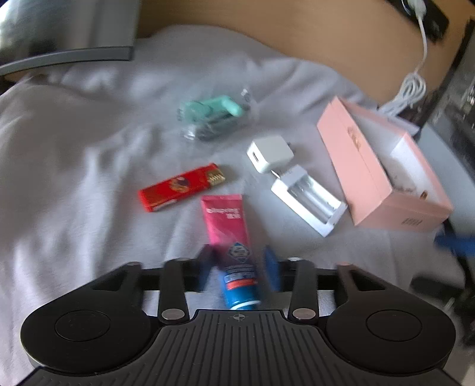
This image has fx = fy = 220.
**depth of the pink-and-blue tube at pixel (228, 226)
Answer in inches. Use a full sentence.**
The camera sees the pink-and-blue tube at pixel (228, 226) at a depth of 6.1 inches.

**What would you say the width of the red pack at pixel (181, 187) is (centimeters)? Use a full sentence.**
Width-wise, the red pack at pixel (181, 187) comes in at 2.3 centimeters.

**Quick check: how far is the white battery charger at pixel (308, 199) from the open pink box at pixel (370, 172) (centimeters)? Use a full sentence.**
The vector from the white battery charger at pixel (308, 199) to the open pink box at pixel (370, 172) has a length of 8.1 centimeters.

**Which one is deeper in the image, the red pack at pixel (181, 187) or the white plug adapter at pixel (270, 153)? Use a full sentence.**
Of the white plug adapter at pixel (270, 153) and the red pack at pixel (181, 187), the one sitting further away is the white plug adapter.

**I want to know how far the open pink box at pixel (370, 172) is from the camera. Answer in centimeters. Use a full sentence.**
In camera coordinates, the open pink box at pixel (370, 172) has a depth of 21.9 centimeters.

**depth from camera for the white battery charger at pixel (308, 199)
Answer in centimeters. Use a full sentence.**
The depth of the white battery charger at pixel (308, 199) is 23.4 centimeters.

